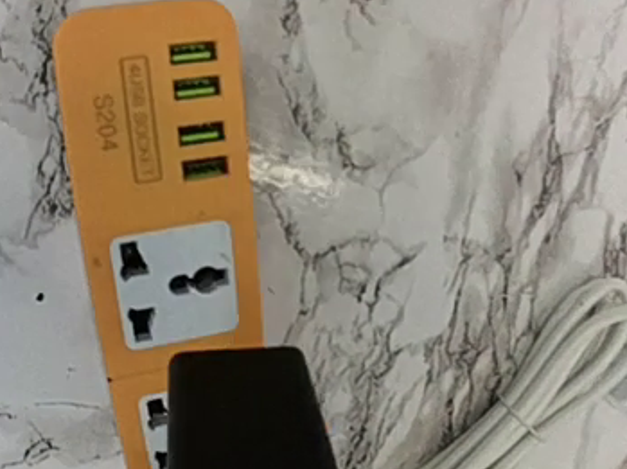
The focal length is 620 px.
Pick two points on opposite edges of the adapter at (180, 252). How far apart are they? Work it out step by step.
Actual span ≈ 4.8 cm
Edges: (85, 264), (256, 244)
Span in pixels = sqrt((256 - 85)^2 + (264 - 244)^2) = 172 px
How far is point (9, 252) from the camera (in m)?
0.186
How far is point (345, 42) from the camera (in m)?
0.202
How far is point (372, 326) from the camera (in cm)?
23.6
